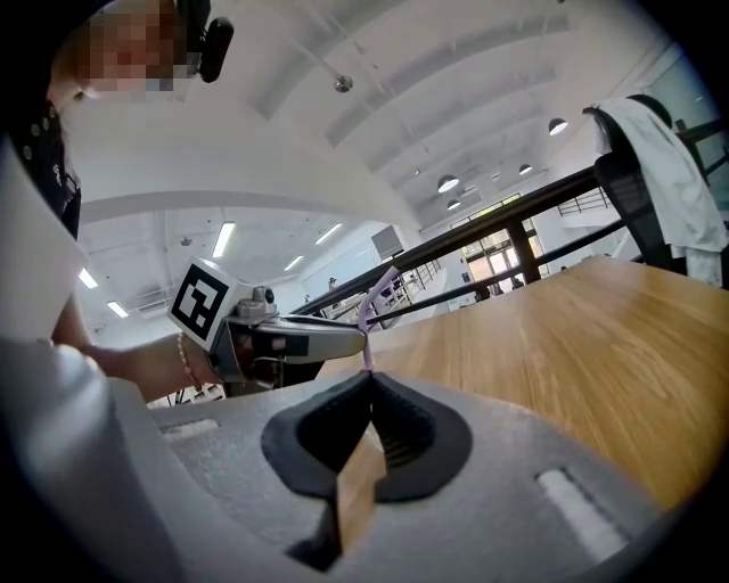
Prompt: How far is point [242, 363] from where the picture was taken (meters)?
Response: 0.13 m

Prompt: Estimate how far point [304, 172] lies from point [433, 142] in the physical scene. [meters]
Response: 3.54 m

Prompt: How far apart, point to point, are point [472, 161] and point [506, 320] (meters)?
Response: 6.38 m

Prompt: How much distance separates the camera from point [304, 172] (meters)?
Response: 2.08 m

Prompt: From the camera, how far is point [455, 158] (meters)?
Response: 4.10 m

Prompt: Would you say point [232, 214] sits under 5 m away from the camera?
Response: yes

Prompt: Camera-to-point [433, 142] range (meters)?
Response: 3.43 m

